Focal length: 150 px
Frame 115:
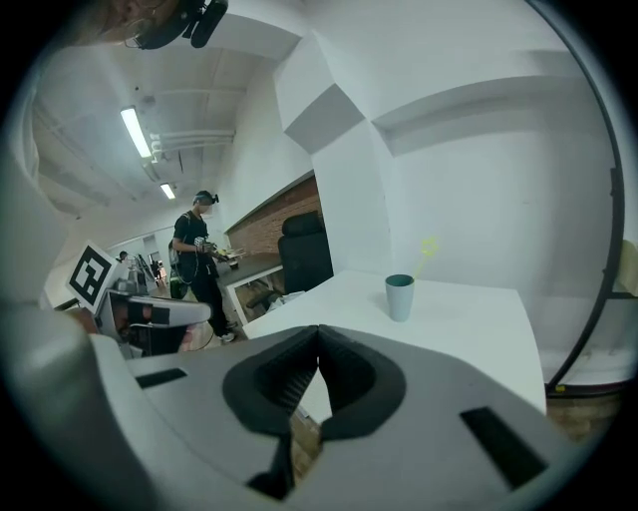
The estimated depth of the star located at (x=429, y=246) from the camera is 651 mm.
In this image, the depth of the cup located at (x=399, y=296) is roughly 352 mm.
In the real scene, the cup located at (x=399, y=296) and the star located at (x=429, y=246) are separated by 476 mm, point to point.
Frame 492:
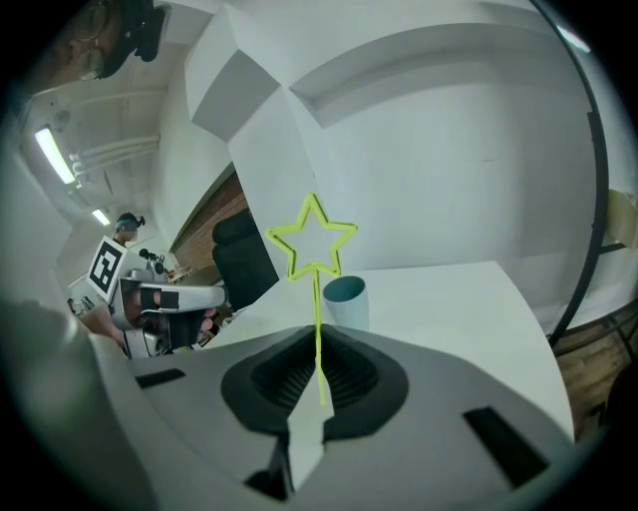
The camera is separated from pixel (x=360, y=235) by 665 mm.
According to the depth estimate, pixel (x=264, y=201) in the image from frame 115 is 1674 mm from the camera.
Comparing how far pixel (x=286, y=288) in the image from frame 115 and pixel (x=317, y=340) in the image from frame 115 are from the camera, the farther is pixel (x=286, y=288) in the image from frame 115.
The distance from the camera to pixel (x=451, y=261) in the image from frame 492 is 507 mm.
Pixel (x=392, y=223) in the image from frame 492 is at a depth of 575 mm.
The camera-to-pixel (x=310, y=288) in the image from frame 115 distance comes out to 1142 mm.
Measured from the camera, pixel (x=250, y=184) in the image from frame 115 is 1808 mm away.
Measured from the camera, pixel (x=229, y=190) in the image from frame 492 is 1002 mm away.
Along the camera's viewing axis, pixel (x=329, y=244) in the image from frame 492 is 546 mm out.
